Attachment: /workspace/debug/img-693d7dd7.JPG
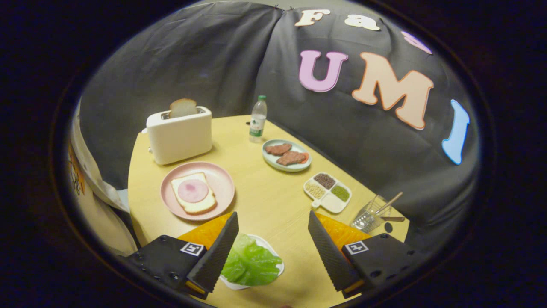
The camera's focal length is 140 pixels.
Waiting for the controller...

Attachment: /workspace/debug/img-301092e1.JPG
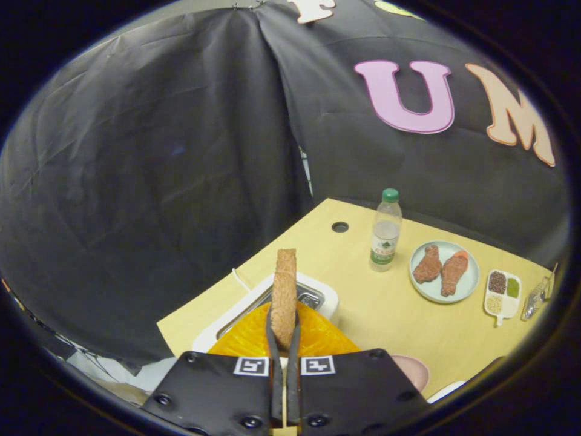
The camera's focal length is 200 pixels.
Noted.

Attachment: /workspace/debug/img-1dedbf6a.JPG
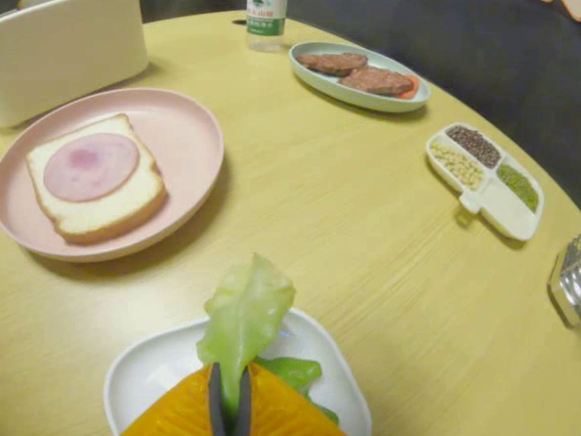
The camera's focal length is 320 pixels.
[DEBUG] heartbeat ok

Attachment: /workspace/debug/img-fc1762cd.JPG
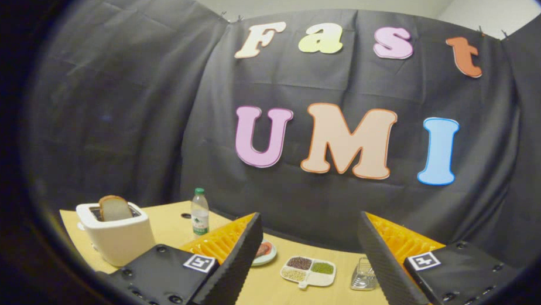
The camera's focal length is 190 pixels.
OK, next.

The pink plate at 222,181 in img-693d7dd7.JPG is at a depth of 36.9 centimeters.
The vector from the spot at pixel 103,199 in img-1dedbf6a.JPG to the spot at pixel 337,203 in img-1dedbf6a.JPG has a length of 18.5 centimeters.
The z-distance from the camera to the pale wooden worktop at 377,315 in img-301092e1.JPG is 32.9 centimeters.
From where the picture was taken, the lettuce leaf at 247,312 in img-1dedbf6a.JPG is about 13.8 centimeters away.
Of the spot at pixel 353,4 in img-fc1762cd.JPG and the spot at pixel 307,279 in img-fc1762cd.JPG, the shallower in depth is the spot at pixel 307,279 in img-fc1762cd.JPG.
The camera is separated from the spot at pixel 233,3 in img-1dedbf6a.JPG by 73.1 centimeters.
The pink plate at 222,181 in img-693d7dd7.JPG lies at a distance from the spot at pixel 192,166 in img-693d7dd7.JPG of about 11.3 centimeters.
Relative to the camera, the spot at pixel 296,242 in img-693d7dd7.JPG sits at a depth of 27.9 centimeters.
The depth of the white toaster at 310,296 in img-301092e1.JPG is 23.8 centimeters.
